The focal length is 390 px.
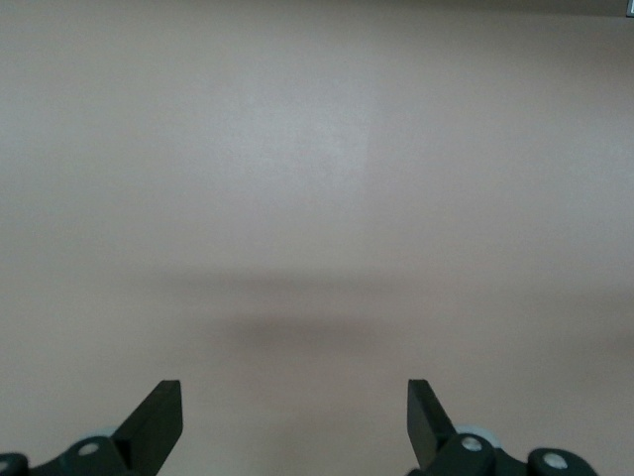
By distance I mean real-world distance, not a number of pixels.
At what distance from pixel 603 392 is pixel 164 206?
2.570 ft

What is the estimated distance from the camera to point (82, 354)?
0.596m

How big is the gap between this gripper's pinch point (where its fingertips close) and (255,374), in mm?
483

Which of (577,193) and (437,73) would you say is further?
(577,193)

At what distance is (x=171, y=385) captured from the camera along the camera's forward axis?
14.1cm

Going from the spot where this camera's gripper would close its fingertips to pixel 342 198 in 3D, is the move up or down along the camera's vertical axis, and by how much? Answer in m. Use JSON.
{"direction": "up", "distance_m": 0.128}

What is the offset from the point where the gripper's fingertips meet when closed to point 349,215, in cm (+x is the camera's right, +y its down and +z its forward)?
(5.5, -10.3, 42.2)

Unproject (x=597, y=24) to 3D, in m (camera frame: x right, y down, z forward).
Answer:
(0.409, -0.321, 0.562)

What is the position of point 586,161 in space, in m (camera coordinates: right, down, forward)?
(0.415, -0.126, 0.592)

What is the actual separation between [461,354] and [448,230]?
20.7 cm

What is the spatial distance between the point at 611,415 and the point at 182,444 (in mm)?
729

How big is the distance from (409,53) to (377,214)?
0.784 ft

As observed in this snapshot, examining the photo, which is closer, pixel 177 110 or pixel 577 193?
pixel 177 110

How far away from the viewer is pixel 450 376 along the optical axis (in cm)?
63.3

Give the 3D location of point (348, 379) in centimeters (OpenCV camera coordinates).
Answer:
(4.6, 22.3, 62.3)

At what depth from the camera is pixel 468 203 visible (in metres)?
0.593

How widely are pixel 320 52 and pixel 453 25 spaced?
197 mm

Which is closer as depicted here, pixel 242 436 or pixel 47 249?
pixel 47 249

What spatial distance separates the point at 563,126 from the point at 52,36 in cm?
75.2

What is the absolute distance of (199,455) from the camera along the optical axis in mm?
630

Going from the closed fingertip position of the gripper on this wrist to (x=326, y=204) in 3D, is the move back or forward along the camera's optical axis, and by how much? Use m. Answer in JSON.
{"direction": "forward", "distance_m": 0.418}

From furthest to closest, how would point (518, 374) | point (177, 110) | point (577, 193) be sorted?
point (518, 374)
point (577, 193)
point (177, 110)

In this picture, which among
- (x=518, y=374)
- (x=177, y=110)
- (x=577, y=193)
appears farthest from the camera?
(x=518, y=374)

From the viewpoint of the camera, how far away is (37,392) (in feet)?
1.970

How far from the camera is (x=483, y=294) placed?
0.616m

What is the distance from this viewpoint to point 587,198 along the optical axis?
0.601m

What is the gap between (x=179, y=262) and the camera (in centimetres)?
58.3
